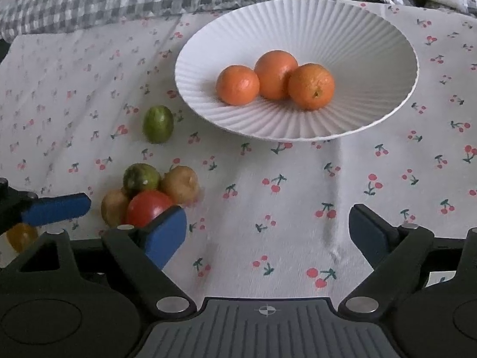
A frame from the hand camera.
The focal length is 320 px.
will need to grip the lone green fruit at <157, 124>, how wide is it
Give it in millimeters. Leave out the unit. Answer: 27
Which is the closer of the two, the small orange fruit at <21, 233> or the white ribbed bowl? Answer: small orange fruit
